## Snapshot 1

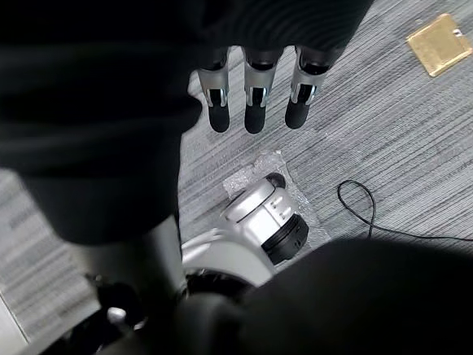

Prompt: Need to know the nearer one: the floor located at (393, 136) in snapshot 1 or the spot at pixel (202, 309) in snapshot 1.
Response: the spot at pixel (202, 309) in snapshot 1

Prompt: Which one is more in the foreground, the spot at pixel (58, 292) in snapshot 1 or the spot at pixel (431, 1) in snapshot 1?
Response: the spot at pixel (431, 1) in snapshot 1

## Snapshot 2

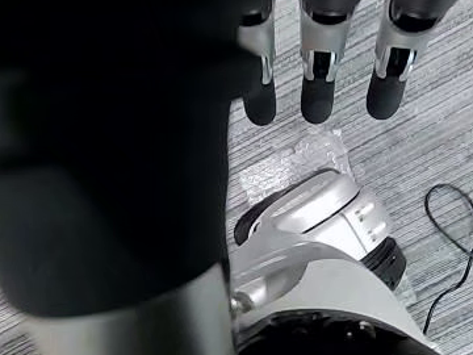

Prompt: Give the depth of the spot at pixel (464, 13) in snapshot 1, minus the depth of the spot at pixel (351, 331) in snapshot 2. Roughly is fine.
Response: 17 in

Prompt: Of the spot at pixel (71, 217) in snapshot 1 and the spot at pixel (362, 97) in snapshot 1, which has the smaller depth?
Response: the spot at pixel (71, 217) in snapshot 1

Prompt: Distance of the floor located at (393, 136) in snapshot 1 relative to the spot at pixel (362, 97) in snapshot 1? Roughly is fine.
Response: 5 in

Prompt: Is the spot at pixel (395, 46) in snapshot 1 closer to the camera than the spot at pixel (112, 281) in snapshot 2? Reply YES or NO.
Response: NO

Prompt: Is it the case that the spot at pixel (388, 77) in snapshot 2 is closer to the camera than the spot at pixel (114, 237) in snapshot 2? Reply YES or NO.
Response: NO

